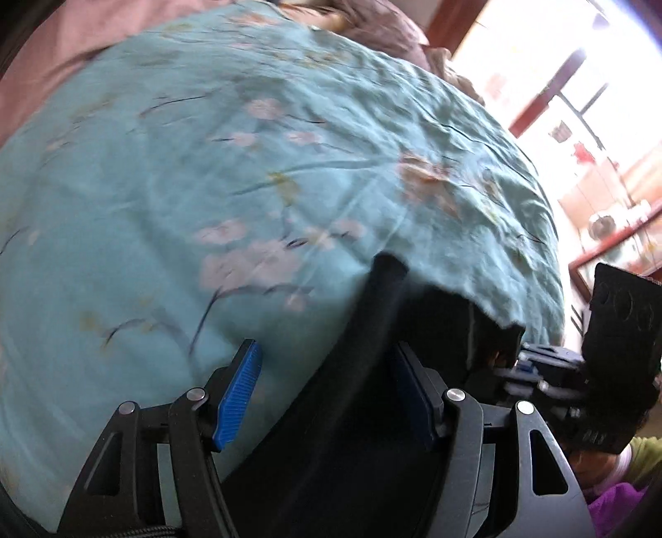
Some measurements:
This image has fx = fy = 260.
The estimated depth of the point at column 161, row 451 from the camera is 3.4 in.
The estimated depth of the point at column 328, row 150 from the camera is 6.7 in.
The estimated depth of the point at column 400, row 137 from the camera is 8.0 in.
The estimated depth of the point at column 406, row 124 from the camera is 8.4 in.
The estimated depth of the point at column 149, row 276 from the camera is 4.5 in.
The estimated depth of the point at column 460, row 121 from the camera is 9.5 in.
